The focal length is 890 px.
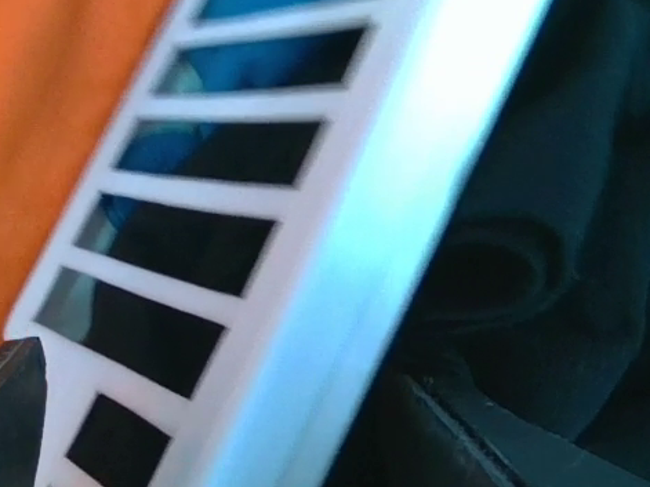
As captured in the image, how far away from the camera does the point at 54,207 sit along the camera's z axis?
0.235 meters

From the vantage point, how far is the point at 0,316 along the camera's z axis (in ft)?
0.751

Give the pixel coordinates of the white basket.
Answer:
(316,284)

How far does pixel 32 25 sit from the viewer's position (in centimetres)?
22.5

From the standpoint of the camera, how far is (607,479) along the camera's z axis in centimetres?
9.3

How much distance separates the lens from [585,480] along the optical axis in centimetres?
9.2

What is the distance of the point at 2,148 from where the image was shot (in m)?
0.224

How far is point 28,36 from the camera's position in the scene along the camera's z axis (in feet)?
0.737
